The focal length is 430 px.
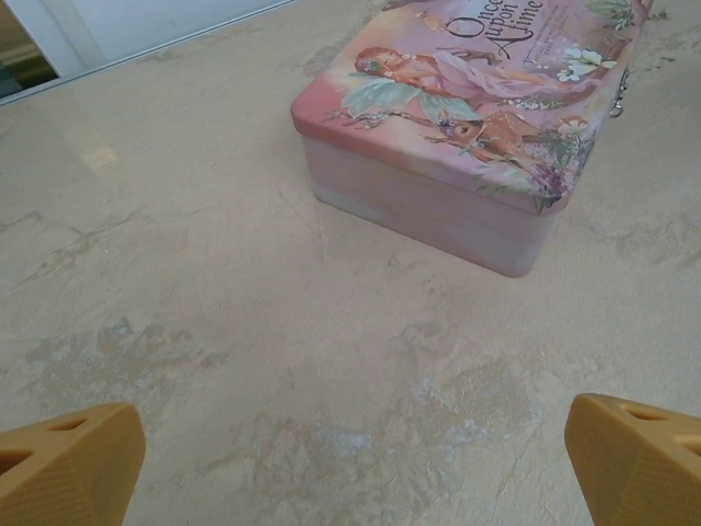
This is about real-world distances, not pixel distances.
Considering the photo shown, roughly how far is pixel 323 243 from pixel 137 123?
251 mm

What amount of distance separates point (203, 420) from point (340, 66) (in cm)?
24.7

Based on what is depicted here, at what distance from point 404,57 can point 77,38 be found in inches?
19.59

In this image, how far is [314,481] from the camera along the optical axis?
233mm

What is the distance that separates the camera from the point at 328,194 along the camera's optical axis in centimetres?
32.7

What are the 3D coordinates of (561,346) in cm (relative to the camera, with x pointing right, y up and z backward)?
(13.0, -5.1, -25.9)

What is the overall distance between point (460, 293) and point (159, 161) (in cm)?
29.0

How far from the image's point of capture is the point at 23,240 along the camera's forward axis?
0.35 m

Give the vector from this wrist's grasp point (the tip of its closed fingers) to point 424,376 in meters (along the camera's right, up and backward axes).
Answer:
(0.045, -0.034, -0.165)

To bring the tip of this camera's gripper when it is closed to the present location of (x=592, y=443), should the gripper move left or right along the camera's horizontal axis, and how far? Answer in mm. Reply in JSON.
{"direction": "right", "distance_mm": 47}

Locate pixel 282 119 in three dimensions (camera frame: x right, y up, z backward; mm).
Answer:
(-61, 135, -403)

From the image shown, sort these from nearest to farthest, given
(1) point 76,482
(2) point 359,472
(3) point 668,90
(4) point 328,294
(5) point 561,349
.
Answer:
(1) point 76,482 < (2) point 359,472 < (5) point 561,349 < (4) point 328,294 < (3) point 668,90

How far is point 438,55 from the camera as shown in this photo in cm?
29.0

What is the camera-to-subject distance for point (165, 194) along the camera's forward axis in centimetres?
36.5

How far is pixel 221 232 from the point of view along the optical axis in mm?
335

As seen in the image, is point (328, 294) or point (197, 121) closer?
point (328, 294)

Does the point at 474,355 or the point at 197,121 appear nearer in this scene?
the point at 474,355

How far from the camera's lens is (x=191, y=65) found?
1.548ft

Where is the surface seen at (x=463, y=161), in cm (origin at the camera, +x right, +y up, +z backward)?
(6.4, 5.5, -23.4)

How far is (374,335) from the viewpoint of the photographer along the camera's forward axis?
276 mm

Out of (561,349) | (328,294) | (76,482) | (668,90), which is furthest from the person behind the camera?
(668,90)

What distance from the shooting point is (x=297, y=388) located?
26.2cm

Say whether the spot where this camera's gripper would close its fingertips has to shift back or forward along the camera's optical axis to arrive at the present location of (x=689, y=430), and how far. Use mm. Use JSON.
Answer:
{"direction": "back", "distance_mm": 21}

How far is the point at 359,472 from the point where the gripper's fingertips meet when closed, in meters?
0.16

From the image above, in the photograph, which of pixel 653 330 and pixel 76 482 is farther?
pixel 653 330

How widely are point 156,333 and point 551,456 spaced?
25.5 centimetres

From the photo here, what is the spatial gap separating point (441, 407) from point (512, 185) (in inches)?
5.10
